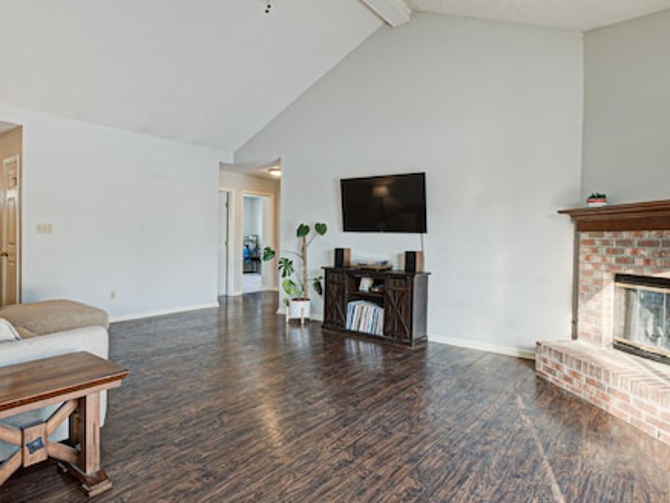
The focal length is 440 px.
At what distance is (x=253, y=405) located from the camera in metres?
2.99

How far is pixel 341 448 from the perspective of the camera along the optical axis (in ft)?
8.01

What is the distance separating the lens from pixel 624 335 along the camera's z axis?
361 centimetres

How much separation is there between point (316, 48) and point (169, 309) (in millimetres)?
3986

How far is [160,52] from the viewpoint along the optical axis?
444 centimetres

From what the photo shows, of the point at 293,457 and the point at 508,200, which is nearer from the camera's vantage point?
the point at 293,457

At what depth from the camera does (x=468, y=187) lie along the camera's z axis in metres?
4.61

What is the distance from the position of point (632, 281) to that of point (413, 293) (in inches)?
73.5

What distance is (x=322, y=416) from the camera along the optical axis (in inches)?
113

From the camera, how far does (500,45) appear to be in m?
4.33

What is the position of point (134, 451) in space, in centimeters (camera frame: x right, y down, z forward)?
(-107, 106, 233)

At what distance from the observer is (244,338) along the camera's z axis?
4.85 meters

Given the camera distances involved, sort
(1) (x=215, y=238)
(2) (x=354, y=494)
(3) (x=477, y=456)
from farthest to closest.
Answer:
(1) (x=215, y=238) → (3) (x=477, y=456) → (2) (x=354, y=494)

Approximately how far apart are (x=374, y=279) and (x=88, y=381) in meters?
3.55

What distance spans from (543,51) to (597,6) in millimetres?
660

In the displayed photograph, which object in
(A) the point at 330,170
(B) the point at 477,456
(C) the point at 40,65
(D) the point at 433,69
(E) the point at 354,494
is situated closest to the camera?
(E) the point at 354,494

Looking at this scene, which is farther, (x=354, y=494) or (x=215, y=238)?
(x=215, y=238)

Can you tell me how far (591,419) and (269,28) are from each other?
4516 mm

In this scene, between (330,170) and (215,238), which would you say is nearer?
(330,170)

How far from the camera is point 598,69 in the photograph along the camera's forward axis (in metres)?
3.79

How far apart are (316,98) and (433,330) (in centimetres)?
331

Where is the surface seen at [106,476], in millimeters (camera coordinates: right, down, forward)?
(-1061, 1039, 2039)

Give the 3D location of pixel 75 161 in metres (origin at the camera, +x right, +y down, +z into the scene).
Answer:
(-3.07, -1.06, 5.11)
